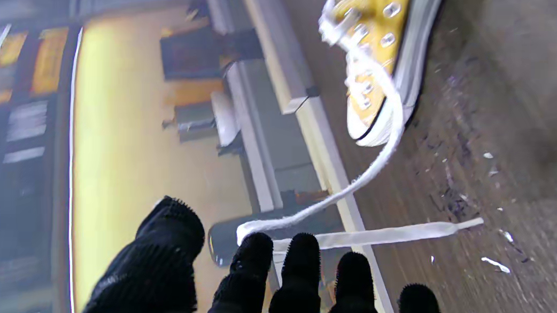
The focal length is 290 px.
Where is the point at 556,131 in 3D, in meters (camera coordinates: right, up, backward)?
(0.147, 0.013, -0.152)

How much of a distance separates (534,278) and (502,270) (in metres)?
0.026

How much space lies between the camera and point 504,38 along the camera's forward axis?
0.582ft

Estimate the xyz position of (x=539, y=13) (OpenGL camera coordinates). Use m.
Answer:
(0.134, 0.073, -0.153)

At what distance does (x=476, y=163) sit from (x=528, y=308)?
0.103 metres

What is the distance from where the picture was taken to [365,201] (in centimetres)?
44.4

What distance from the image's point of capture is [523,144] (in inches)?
6.81

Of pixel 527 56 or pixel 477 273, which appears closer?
pixel 527 56

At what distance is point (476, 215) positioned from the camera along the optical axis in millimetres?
221

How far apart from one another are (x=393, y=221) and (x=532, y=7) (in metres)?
0.265

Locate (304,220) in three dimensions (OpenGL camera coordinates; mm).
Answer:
(46, -112, -495)

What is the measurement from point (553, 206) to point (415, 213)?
6.27 inches

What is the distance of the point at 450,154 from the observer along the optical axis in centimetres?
24.3

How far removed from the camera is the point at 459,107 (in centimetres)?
22.6

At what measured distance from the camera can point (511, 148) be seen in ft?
0.597

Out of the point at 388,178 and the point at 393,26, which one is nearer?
the point at 393,26

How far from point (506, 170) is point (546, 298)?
8.2cm

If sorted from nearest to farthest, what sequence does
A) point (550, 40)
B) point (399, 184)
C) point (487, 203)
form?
point (550, 40) < point (487, 203) < point (399, 184)

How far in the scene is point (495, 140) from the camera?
19.5 centimetres

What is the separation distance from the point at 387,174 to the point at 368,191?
0.074 meters

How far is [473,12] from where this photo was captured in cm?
19.9

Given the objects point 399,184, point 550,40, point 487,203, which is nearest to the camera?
point 550,40

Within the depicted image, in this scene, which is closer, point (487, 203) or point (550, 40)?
point (550, 40)
